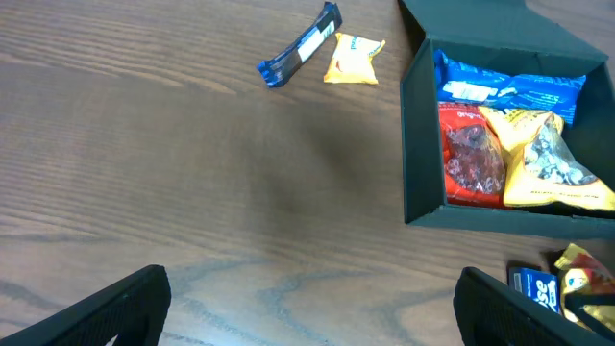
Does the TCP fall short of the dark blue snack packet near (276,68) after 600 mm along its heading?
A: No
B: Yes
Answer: A: No
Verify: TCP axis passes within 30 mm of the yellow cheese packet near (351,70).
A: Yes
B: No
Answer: B: No
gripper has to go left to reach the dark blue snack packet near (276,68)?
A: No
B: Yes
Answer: B: Yes
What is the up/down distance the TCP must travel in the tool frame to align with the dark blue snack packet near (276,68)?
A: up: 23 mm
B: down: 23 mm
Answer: A: up: 23 mm
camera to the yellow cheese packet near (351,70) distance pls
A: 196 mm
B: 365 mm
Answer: B: 365 mm
